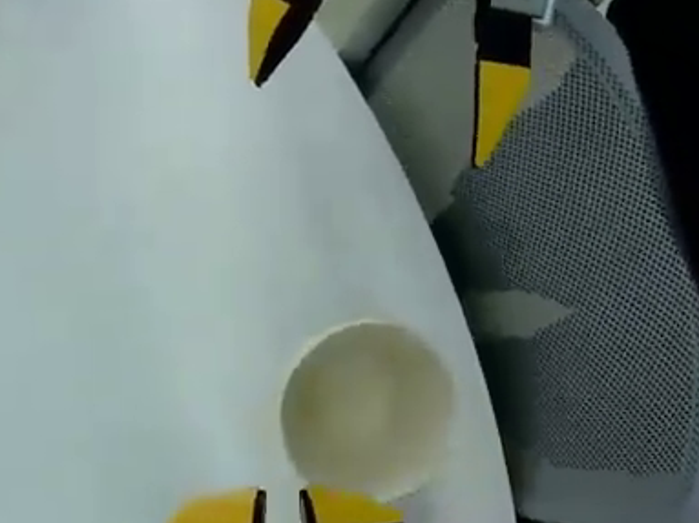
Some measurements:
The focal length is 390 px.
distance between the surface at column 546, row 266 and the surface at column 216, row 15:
37.1 cm
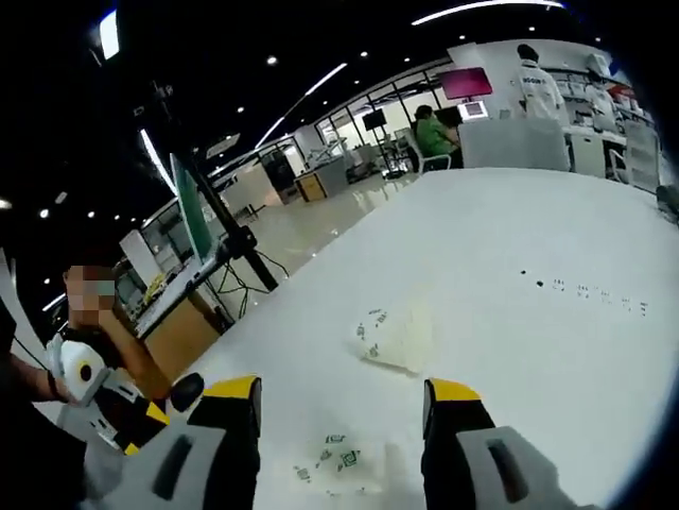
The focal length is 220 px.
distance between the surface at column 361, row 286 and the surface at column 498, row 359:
26.6 cm
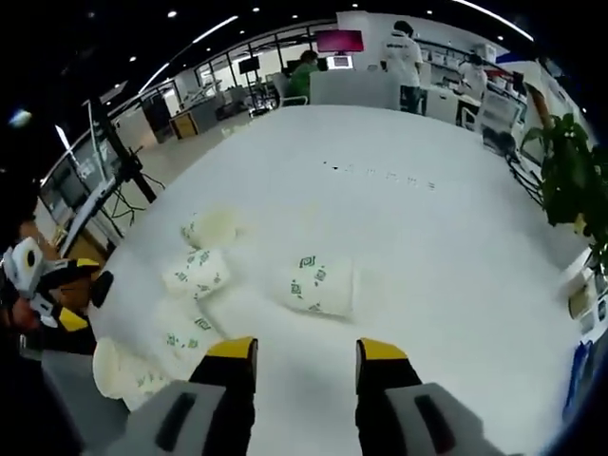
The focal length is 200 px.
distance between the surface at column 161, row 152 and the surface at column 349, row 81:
502.6 cm
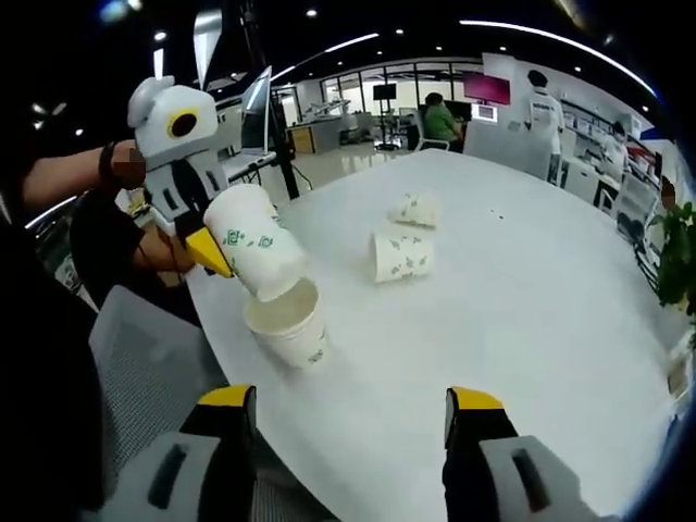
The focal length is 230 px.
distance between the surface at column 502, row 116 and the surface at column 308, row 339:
444.9 cm
